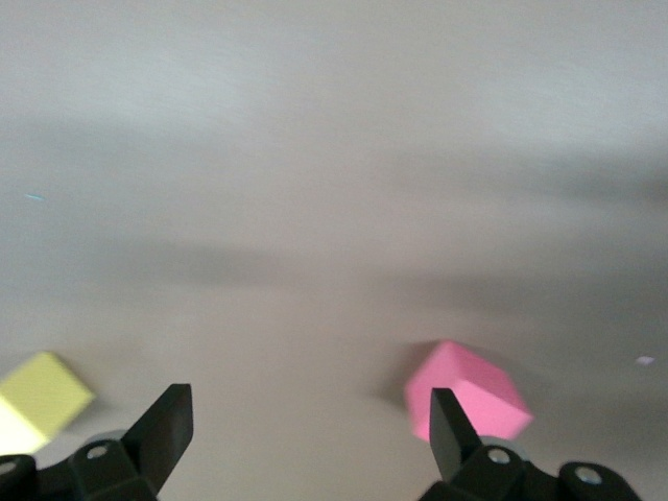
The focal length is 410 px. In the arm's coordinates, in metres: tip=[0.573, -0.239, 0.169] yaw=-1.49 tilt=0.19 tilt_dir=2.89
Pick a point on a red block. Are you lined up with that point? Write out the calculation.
Red block: at (467, 390)
Going straight down, the gripper lands at: (337, 274)
Offset right in the image ≈ 0.096 m
Offset up in the image ≈ -0.070 m
Image right, in the arm's axes = (cos(yaw), sin(yaw)) = (cos(-1.49), sin(-1.49)) = (0.081, -0.997)
Image up, in the arm's axes = (-sin(yaw), cos(yaw)) = (0.997, 0.081)
Move = offset right × image right + offset up × image up = 0.096 × (0.081, -0.997) + (-0.070) × (0.997, 0.081) = (-0.062, -0.101) m
Goal = tip + move = (0.573, -0.239) + (-0.062, -0.101) = (0.511, -0.340) m
Distance to move = √((-0.062)² + (-0.101)²) = 0.119 m
Lined up (within 0.02 m)? 0.119 ≥ 0.02, so no
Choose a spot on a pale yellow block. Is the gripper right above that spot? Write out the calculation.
Pale yellow block: at (43, 395)
Going straight down, the gripper lands at: (337, 274)
Offset right in the image ≈ -0.255 m
Offset up in the image ≈ -0.101 m
Image right, in the arm's axes = (cos(yaw), sin(yaw)) = (cos(-1.49), sin(-1.49)) = (0.081, -0.997)
Image up, in the arm's axes = (-sin(yaw), cos(yaw)) = (0.997, 0.081)
Move = offset right × image right + offset up × image up = -0.255 × (0.081, -0.997) + (-0.101) × (0.997, 0.081) = (-0.121, 0.246) m
Goal = tip + move = (0.573, -0.239) + (-0.121, 0.246) = (0.452, 0.007) m
Distance to move = √((-0.121)² + 0.246²) = 0.274 m
Lined up (within 0.02 m)? 0.274 ≥ 0.02, so no
